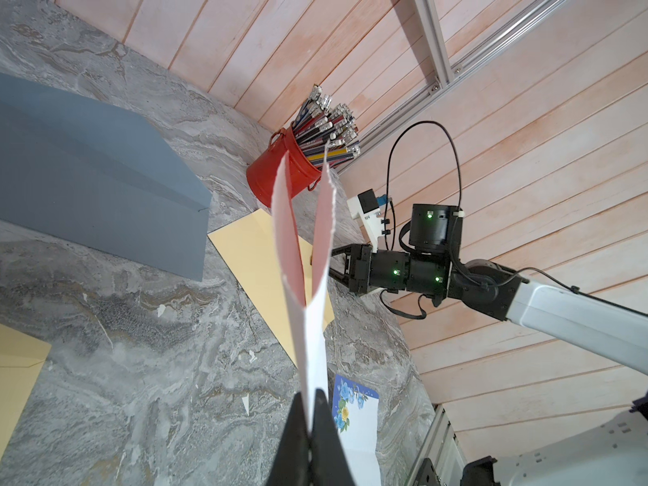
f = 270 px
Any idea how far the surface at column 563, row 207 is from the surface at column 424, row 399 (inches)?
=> 20.2 inches
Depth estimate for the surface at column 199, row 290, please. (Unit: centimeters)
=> 30.1 centimeters
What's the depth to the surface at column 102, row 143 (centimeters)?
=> 28.5 centimeters
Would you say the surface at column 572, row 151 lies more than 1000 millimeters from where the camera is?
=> no
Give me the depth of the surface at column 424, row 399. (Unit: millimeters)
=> 646 millimeters
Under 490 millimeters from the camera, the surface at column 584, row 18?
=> no
